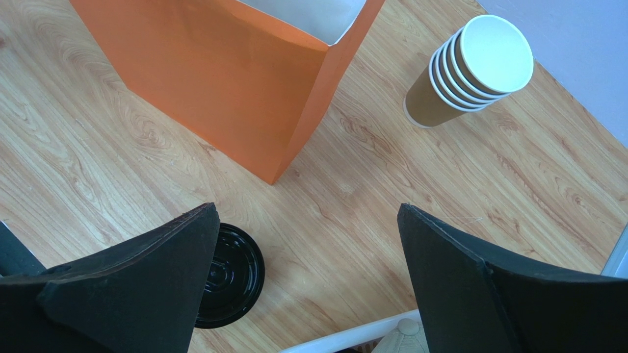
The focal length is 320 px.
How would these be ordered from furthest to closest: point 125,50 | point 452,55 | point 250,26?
1. point 452,55
2. point 125,50
3. point 250,26

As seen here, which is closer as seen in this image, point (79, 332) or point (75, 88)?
point (79, 332)

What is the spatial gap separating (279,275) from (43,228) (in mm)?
253

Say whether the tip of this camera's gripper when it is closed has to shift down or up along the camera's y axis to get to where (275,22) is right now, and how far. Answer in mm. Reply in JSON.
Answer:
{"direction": "up", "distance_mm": 82}

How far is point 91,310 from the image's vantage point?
0.213 ft

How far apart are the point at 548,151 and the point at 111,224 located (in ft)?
2.017

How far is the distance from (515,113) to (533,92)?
0.193ft

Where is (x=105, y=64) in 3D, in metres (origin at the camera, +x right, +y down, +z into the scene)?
(-0.248, -0.134, 0.380)

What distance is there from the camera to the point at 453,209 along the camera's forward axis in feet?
1.419

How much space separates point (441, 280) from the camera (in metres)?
0.103

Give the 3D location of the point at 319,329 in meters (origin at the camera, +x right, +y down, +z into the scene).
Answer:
(0.010, 0.177, 0.361)

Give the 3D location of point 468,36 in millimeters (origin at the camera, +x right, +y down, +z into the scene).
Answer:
(162, -142, 321)

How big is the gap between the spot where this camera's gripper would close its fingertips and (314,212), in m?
0.244

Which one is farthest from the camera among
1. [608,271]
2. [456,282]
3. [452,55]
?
[608,271]

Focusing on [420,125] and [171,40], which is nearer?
[171,40]

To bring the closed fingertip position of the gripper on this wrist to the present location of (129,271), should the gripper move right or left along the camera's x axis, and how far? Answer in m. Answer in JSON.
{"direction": "left", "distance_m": 0.044}

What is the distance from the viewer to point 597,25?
1.461 ft

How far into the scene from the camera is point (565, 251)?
455 mm

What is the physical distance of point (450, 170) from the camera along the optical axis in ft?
1.464

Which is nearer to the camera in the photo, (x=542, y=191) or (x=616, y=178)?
(x=542, y=191)

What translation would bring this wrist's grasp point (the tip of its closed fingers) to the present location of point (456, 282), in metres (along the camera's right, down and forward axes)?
(0.044, 0.014, -0.057)

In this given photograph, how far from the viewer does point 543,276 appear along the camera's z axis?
64 millimetres

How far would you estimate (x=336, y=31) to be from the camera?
277mm

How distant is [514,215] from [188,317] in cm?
47.8

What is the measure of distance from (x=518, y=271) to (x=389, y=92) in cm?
41.6

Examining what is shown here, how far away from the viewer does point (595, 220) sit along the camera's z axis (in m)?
0.479

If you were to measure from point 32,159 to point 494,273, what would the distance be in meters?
0.437
